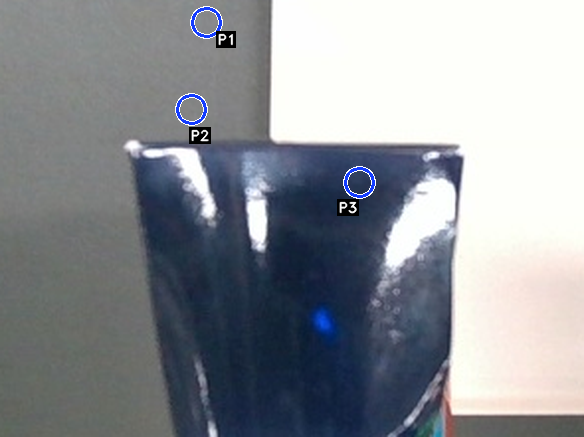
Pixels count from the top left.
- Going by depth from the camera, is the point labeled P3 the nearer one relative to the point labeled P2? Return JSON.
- {"answer": true}
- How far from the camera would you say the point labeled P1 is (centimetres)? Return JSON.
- {"answer_cm": 30.6}
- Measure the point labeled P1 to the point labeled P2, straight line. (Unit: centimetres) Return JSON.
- {"answer_cm": 3.4}
